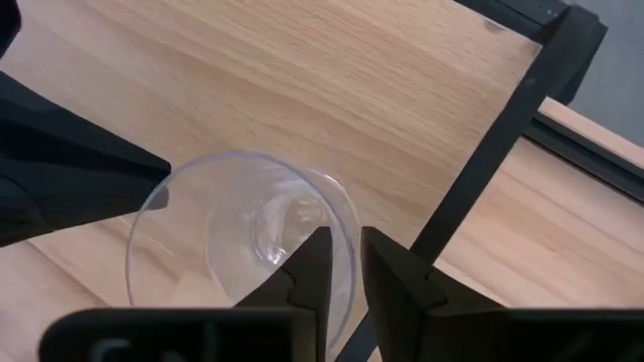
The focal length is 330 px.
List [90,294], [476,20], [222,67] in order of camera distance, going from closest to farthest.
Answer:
[476,20], [222,67], [90,294]

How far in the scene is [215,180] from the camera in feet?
0.590

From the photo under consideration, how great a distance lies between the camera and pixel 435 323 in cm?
5.5

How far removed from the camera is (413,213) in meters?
0.166

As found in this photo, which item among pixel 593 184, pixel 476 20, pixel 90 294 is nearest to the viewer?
pixel 476 20

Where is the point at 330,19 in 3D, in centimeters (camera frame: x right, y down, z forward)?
(0.5, -8.7, 17.2)

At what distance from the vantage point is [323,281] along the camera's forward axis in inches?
2.74

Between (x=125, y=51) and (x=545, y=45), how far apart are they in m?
0.218

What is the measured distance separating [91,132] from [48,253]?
389 mm

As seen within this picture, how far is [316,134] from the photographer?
0.174 metres

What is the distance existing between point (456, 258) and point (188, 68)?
10.72 inches

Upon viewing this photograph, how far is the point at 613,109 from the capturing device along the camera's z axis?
806mm

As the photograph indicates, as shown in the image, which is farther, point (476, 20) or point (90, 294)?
point (90, 294)

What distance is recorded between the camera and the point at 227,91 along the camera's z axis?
182mm

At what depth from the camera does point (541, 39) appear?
0.152 meters

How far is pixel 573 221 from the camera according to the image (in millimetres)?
281

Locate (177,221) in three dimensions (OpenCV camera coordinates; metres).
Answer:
(-0.081, 0.022, 0.185)

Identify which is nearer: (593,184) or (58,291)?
(593,184)

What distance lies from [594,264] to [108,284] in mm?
495

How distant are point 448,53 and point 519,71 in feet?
0.114

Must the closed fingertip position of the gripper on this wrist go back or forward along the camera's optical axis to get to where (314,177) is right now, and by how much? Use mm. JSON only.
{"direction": "forward", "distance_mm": 64}

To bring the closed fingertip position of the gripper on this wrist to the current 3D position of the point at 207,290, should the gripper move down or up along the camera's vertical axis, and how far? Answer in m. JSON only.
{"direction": "down", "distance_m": 0.042}

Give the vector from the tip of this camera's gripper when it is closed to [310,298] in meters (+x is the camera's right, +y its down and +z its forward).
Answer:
(-0.012, 0.003, -0.048)

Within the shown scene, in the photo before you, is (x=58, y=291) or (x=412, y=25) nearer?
(x=412, y=25)

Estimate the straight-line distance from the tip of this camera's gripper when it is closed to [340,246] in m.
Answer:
0.059

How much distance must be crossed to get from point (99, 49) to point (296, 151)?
140 mm

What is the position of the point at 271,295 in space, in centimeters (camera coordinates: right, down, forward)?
(-0.9, 2.1, 6.2)
